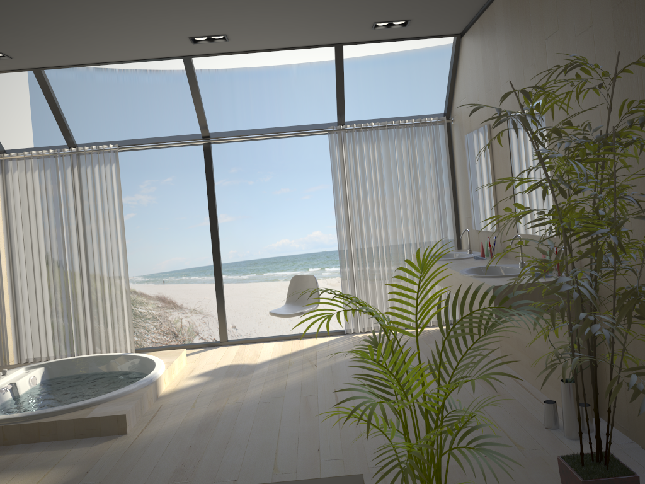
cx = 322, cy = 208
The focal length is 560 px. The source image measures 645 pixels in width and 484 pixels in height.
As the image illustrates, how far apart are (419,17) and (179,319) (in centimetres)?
1267

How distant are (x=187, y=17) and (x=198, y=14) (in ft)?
0.34

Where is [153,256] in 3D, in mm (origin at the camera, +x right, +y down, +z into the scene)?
(-4585, 1308, 15118)

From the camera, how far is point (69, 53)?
182 inches

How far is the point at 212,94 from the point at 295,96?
7.70 ft

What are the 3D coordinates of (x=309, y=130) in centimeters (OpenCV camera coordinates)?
(-13, -79, 565)

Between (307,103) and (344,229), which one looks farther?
(307,103)

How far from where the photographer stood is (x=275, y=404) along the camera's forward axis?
3742mm

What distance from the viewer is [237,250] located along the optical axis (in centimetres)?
1579

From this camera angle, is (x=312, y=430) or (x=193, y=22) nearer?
(x=312, y=430)

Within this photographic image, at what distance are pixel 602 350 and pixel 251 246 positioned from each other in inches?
524

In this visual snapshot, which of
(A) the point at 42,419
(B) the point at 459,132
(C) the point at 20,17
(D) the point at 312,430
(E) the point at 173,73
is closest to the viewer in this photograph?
(D) the point at 312,430

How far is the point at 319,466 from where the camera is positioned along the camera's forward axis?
2781 millimetres

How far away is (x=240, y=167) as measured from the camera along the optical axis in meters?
15.8

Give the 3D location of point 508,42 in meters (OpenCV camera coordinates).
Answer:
(1.31, -1.18, 3.95)

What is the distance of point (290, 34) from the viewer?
4.65 metres

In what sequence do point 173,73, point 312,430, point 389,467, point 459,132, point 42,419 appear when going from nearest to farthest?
point 389,467 → point 312,430 → point 42,419 → point 459,132 → point 173,73

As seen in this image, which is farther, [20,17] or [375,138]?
[375,138]

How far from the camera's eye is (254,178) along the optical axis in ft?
52.1

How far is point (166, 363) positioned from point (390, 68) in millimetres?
12618

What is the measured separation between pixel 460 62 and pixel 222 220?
11444 millimetres

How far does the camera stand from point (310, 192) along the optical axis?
1593cm

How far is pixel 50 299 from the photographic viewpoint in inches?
216
